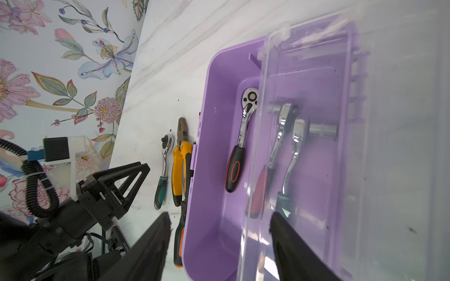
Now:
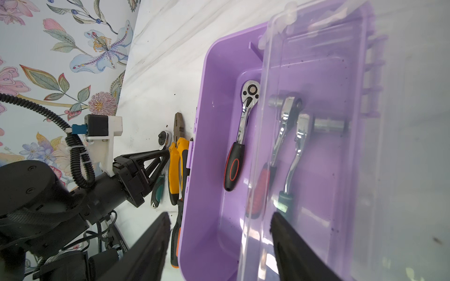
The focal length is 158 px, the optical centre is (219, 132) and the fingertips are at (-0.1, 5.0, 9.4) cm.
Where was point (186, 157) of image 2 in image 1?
[190, 160]
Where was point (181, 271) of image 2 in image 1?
[185, 270]
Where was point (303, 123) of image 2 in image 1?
[299, 128]
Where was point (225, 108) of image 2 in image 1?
[227, 114]
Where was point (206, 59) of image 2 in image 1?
[209, 69]
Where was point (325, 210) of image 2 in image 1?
[320, 210]
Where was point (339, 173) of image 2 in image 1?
[333, 175]
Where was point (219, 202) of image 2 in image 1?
[220, 203]
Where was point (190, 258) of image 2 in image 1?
[193, 257]
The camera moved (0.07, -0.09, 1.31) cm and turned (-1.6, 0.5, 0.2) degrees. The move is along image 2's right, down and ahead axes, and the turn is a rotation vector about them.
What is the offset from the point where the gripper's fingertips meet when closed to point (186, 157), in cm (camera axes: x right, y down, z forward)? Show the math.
Match in image 1: (190, 160)
Lens distortion: small
With the camera's turn undone = (190, 160) rotated by (1.6, -0.5, -0.2) degrees = (189, 156)
Shift in x = 189 - 186 = 3 px, too small to triangulate
Depth by eye ≈ 27.6 cm
Right of the camera ≈ -5.6 cm
Down from the camera ≈ 4.0 cm
Offset = (right, down, depth) - fingertips = (-5.6, 4.0, 27.6) - (-0.1, 5.0, 9.4) = (-5.5, -1.0, 18.2) cm
Between the fingers? no
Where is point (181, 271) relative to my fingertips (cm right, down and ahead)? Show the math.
Match in image 1: (185, 270)
Lens distortion: small
With the camera's turn undone = (185, 270) rotated by (1.6, -0.5, -0.2) degrees = (185, 263)
Shift in y = 263 - 271 = -8 px, too small to triangulate
Depth by eye ≈ 18.1 cm
Right of the camera ≈ -4.3 cm
Down from the camera ≈ 14.9 cm
Offset = (right, down, depth) - fingertips = (-4.3, 14.9, 18.1) - (-0.1, 5.0, 9.4) = (-4.2, 9.9, 8.7) cm
Between the fingers? no
